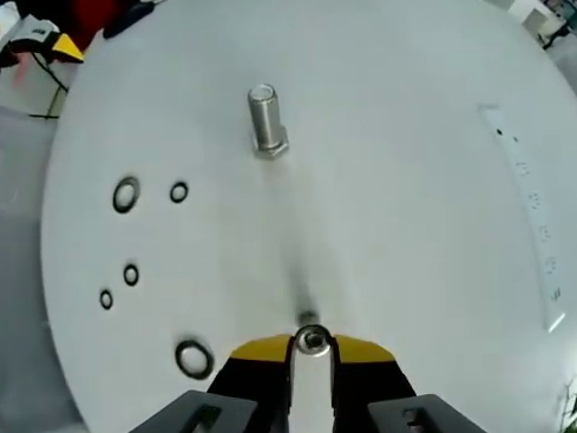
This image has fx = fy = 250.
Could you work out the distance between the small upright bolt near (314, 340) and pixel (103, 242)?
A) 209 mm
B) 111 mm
A)

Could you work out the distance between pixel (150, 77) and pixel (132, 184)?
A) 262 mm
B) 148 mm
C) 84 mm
B)

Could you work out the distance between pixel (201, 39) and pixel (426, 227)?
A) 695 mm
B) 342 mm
B)

